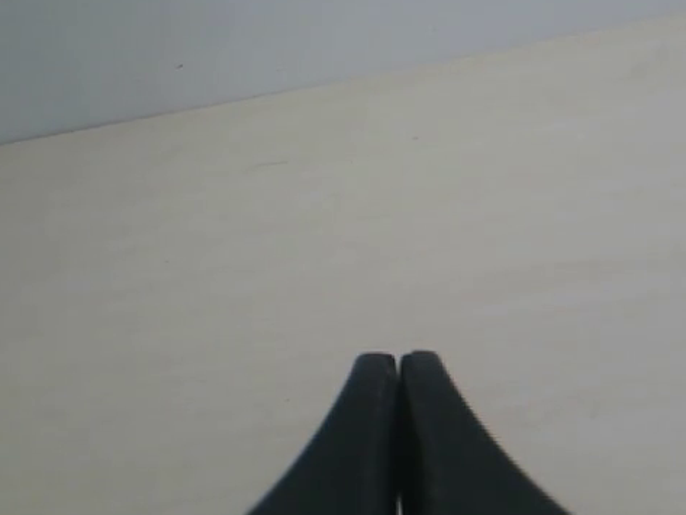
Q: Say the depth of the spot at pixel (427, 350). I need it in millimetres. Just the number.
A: 377
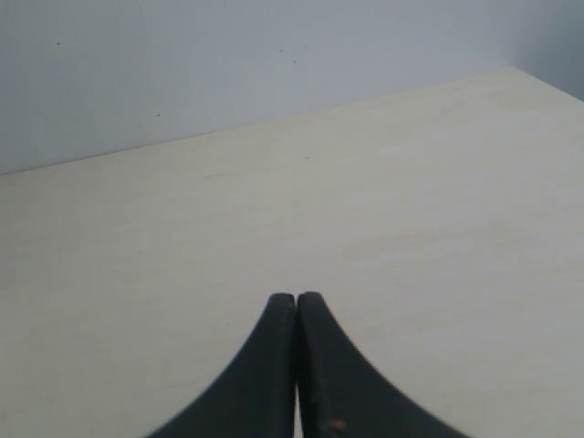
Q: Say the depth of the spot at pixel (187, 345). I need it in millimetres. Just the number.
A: 349
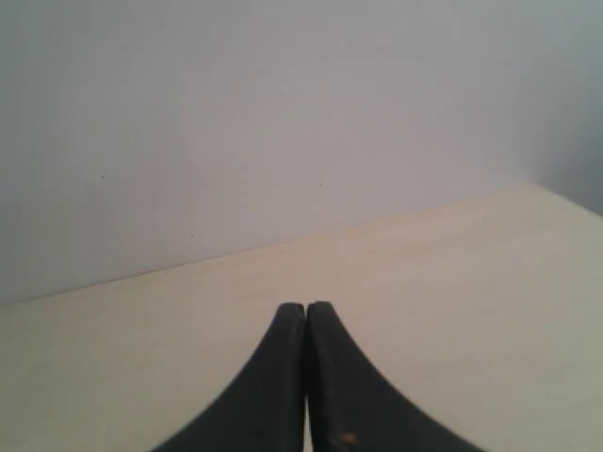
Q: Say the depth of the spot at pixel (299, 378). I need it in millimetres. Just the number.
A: 86
